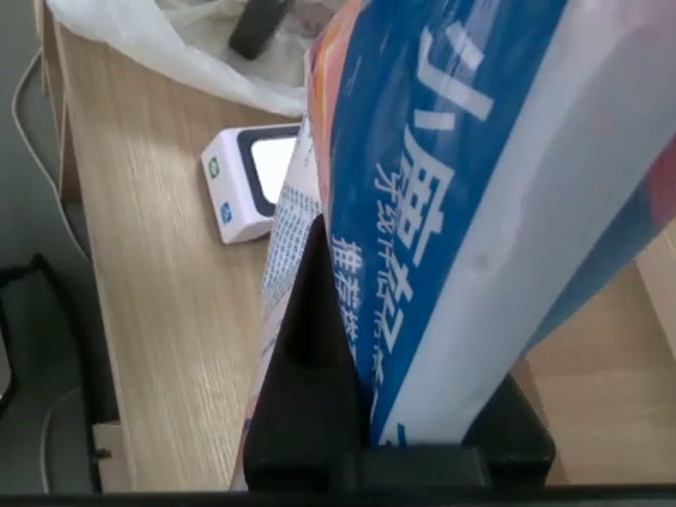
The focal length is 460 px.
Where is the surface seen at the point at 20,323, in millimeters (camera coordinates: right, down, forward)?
(-656, 144, 924)

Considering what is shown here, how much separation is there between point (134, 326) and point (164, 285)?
0.04 m

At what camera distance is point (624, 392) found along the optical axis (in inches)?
19.92

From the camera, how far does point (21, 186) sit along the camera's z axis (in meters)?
0.99

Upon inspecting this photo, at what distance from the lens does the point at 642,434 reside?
0.49m

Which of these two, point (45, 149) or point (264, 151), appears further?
point (45, 149)

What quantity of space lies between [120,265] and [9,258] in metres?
0.75

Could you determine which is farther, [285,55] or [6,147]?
[6,147]

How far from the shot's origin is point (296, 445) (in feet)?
0.21

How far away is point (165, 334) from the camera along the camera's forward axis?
1.260 feet

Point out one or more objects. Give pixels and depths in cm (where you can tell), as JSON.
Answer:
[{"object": "scanner", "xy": [249, 178], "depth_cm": 40.4}, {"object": "package", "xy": [492, 211]}]

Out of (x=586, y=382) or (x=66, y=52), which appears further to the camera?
(x=586, y=382)

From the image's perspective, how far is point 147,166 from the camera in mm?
417

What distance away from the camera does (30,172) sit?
100.5 centimetres

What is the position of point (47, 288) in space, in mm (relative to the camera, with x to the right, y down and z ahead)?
(-622, 74, 959)

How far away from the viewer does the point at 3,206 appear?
959 mm

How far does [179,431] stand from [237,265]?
153 millimetres

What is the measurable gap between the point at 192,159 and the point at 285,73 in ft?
0.54
